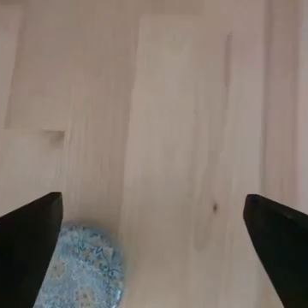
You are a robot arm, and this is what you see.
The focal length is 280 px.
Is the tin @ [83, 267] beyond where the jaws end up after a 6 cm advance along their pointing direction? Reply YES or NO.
NO
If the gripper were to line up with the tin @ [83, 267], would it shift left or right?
Left
